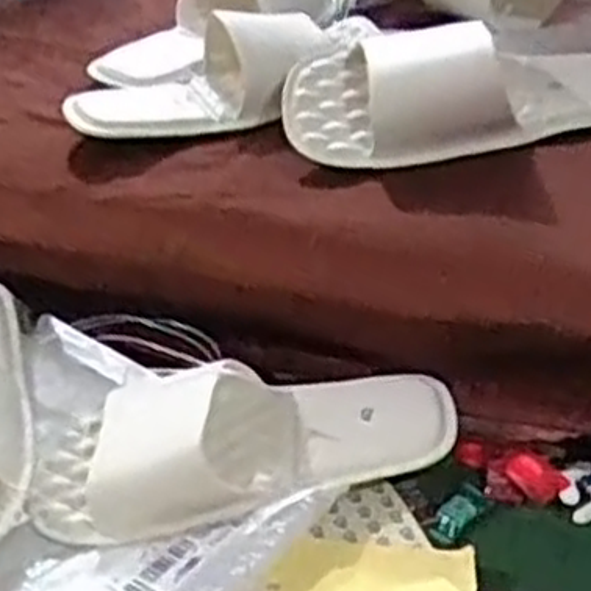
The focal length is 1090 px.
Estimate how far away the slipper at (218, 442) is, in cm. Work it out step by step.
Edge pixels: (29, 501), (449, 392)
True size across the view ≈ 24.4 cm
Size in the image = sqrt((449 - 29)^2 + (501 - 392)^2) = 434 px
Distance = focal length * true size / size in the image = 1090 * 24.4 / 434 = 61.3 cm
